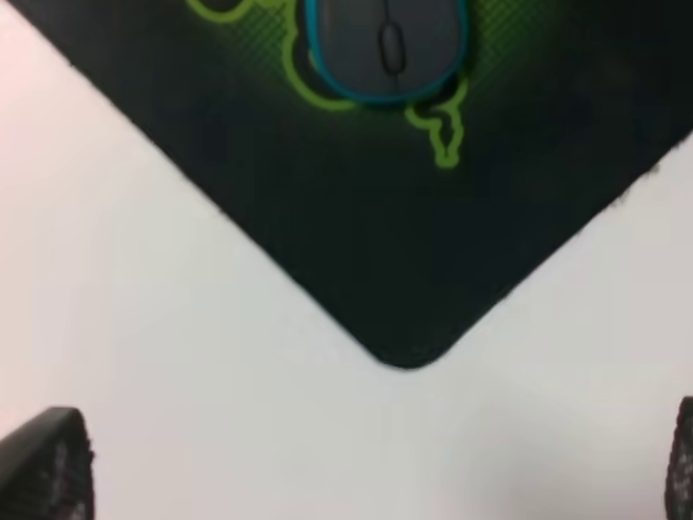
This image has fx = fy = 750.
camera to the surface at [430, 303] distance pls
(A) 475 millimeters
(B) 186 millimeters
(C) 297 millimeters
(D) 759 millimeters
C
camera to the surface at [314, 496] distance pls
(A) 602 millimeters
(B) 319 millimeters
B
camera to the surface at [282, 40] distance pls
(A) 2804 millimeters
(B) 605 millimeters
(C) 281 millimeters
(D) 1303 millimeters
C
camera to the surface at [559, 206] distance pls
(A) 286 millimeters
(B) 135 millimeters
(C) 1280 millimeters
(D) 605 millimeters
A
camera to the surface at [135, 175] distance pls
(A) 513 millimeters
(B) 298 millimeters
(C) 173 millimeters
B
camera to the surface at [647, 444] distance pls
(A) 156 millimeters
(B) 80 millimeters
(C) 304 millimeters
C
